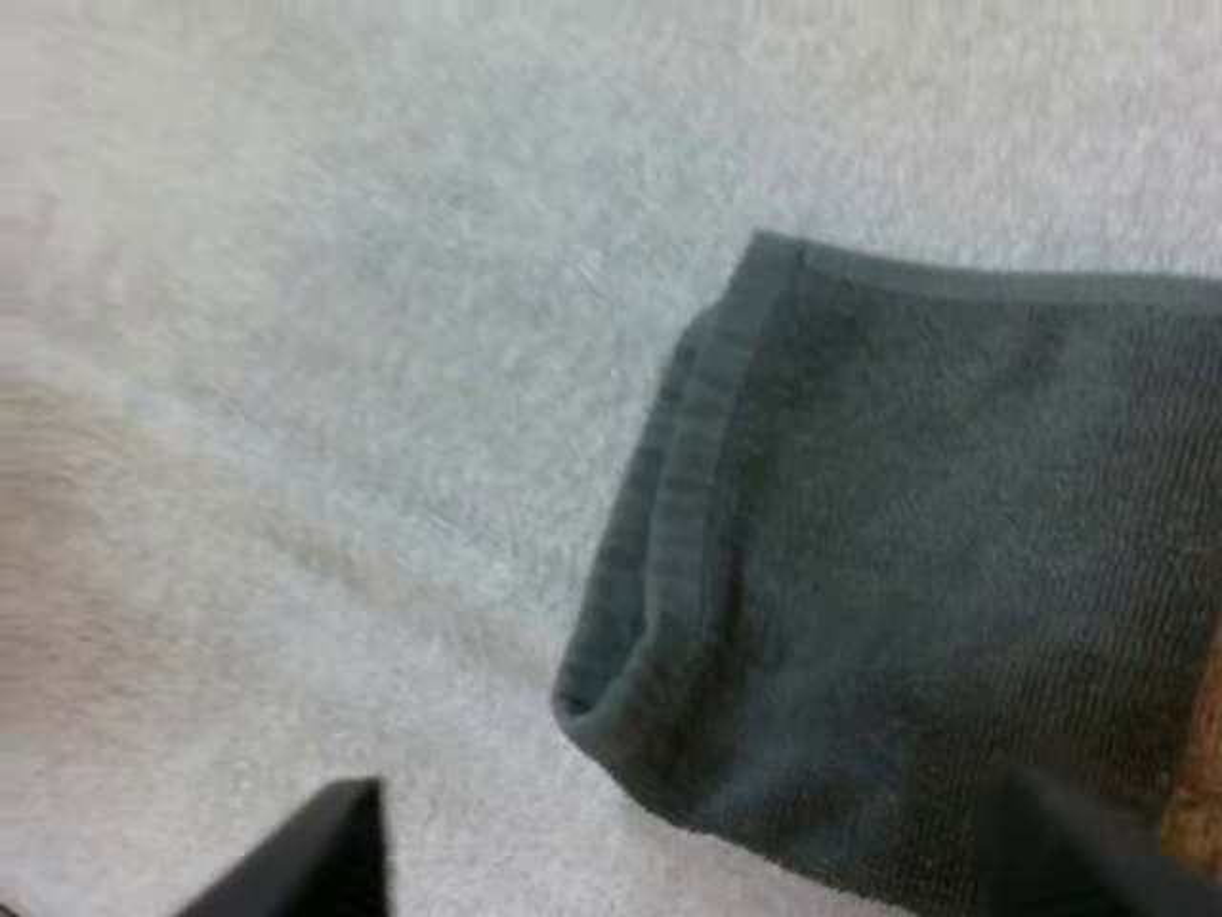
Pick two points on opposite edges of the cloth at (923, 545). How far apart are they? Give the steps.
Real span ≈ 16.1 cm
Endpoints: (817, 877), (1010, 275)
Span in pixels = √((1010 − 817)² + (877 − 275)²) = 632 px
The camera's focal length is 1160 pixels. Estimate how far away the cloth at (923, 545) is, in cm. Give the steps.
Distance = focal length × real span / span in pixels = 1160 × 16.1 / 632 = 29.6 cm
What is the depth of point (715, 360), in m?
0.33
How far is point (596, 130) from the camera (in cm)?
35.4
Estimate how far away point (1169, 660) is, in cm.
26.6
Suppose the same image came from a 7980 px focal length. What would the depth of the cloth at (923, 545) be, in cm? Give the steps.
Distance = focal length × real span / span in pixels = 7980 × 16.1 / 632 = 203.3 cm
